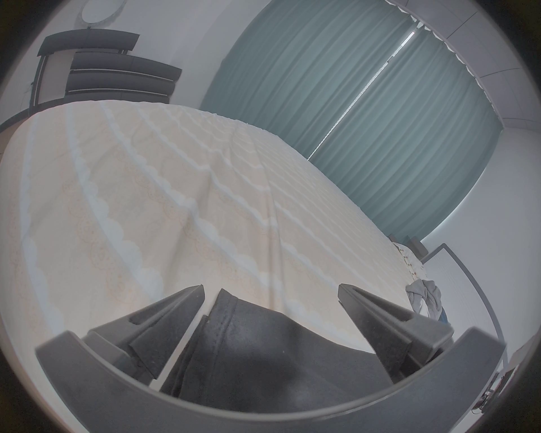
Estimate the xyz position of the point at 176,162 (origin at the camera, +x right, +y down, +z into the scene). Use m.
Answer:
(-0.135, -0.078, 0.182)

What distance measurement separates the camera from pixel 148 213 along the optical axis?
113mm

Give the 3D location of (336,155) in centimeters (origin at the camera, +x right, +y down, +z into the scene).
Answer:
(67.9, -62.7, 136.0)

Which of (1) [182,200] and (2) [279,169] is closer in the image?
(1) [182,200]

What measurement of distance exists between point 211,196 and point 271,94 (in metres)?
1.749

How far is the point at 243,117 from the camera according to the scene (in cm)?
152.9

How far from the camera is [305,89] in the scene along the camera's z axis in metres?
1.194

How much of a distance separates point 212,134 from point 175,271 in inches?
13.90

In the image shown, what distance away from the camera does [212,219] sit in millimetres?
156

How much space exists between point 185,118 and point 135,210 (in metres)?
0.335

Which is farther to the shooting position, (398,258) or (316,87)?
(316,87)

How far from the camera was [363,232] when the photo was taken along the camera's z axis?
58.0 cm

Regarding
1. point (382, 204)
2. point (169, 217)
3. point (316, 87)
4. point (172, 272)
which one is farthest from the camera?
point (382, 204)

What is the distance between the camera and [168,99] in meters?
1.183

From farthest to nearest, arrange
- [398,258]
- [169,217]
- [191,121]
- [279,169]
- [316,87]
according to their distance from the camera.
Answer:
1. [316,87]
2. [398,258]
3. [279,169]
4. [191,121]
5. [169,217]

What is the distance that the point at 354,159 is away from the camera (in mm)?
1305

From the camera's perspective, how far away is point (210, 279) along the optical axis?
0.368 ft

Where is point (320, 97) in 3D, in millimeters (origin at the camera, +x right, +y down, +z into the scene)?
(509, -1202, 1181)

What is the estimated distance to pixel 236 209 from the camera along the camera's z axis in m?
0.193

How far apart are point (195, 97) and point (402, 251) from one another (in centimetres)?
290.9

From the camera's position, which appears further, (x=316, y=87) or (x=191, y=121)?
(x=316, y=87)

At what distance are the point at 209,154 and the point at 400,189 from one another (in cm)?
180.9

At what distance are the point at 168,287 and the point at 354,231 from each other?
54.7 centimetres
